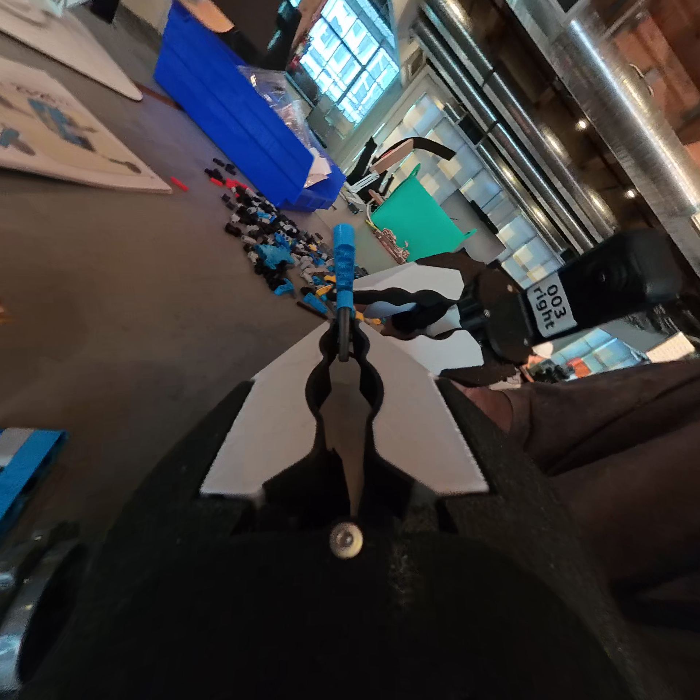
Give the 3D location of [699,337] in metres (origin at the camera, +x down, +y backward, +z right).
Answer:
(-0.173, -4.165, 4.951)

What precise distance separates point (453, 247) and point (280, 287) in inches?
48.27

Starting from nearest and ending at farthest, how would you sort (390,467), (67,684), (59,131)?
1. (67,684)
2. (390,467)
3. (59,131)

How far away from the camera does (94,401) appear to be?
0.445ft

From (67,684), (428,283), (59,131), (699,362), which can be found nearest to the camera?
(67,684)

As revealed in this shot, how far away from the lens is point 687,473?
235 mm

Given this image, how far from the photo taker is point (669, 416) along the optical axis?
0.937 feet

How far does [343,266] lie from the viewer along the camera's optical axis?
0.123m

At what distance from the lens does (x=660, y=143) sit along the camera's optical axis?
2494mm

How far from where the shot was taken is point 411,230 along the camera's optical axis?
1352mm

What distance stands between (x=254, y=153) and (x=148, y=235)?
1.045 ft

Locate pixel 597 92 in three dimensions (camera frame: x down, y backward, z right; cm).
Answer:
(-221.9, -253.0, 213.1)

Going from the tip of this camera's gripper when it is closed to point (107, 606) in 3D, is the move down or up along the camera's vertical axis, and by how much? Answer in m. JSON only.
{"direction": "down", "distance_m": 0.055}

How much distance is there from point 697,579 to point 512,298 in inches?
8.90

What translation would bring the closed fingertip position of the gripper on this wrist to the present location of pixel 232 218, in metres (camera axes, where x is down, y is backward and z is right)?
(-0.141, -0.193, -0.138)

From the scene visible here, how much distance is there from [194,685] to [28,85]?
395 millimetres

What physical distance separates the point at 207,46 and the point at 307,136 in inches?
6.85

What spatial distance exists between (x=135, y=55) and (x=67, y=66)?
0.784ft

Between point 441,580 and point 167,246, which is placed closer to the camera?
point 441,580

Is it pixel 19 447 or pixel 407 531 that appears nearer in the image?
pixel 407 531

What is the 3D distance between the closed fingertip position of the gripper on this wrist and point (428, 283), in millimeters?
68

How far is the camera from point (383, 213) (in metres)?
1.366

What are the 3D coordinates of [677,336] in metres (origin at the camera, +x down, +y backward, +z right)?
(-0.130, -2.801, 3.124)

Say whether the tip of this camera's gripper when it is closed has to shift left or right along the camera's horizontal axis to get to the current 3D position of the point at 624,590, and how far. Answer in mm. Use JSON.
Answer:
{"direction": "right", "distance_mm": 203}

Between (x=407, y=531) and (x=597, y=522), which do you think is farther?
(x=597, y=522)

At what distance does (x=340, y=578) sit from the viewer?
47 millimetres

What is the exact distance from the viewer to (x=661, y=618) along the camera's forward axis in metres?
0.197
